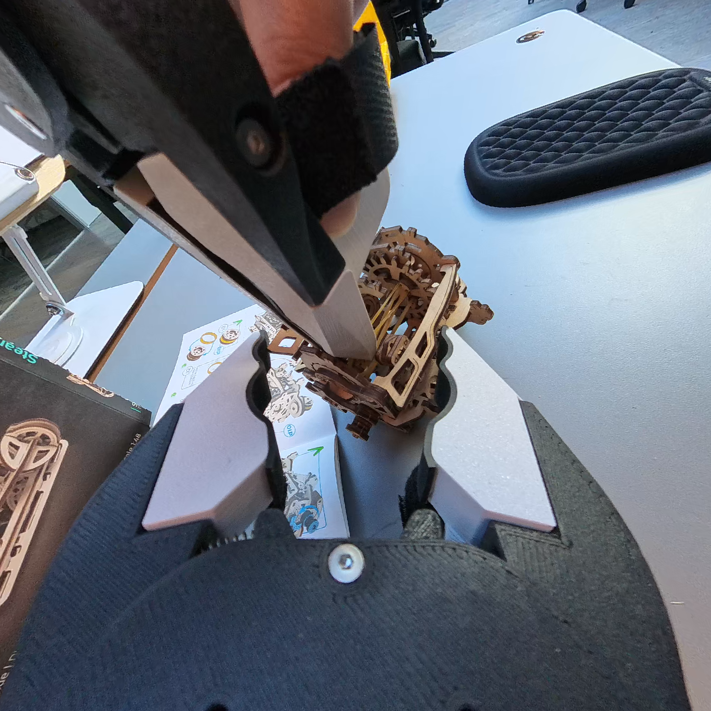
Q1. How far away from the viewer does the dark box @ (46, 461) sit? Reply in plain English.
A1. Depth: 6.9 inches.

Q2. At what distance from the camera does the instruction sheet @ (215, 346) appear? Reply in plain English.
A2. I'd say 10.6 inches.

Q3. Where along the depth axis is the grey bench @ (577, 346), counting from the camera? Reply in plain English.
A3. Somewhere near 6.4 inches.

